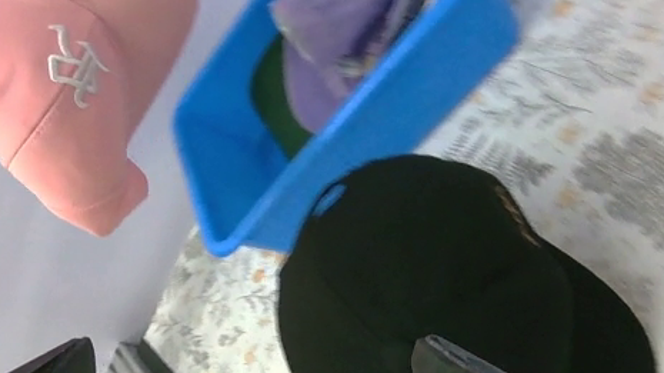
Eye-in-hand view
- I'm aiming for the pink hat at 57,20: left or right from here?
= left
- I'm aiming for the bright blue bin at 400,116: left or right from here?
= right
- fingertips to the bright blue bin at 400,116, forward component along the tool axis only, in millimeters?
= 377
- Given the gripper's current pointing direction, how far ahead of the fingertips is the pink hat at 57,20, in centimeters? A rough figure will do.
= 27
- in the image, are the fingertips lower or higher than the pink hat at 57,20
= lower
